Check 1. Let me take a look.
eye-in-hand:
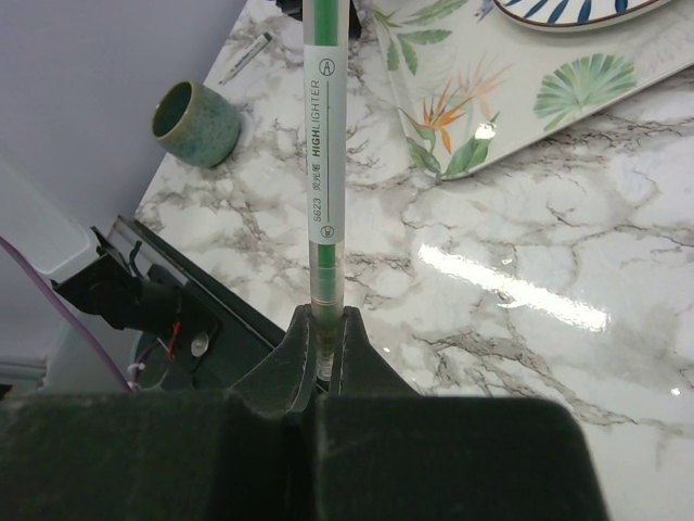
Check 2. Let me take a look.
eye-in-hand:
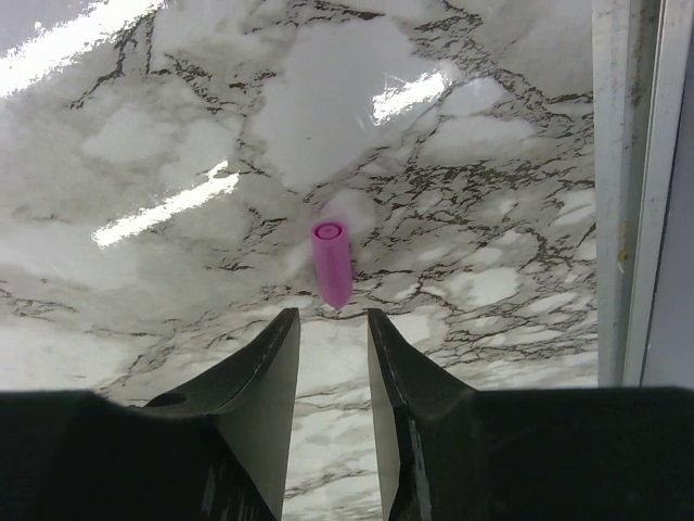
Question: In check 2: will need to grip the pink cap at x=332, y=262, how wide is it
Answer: 13mm

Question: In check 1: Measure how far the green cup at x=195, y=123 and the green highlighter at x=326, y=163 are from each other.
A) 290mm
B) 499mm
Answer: B

